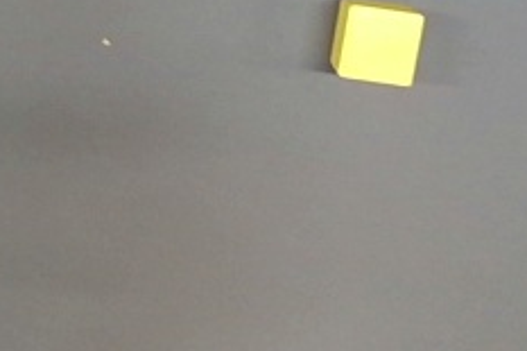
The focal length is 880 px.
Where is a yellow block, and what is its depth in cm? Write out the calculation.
Pixel: (378, 37)
Endpoints: (336, 35), (419, 48)
Size in the image = sqrt((419 - 336)**2 + (48 - 35)**2) = 84 px
Actual size ~ 5.5 cm
Distance = focal length * actual size / size in the image = 880 * 5.5 / 84 = 57.6 cm
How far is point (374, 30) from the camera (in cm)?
57.6
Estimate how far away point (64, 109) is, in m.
0.643
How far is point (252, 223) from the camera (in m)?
0.654
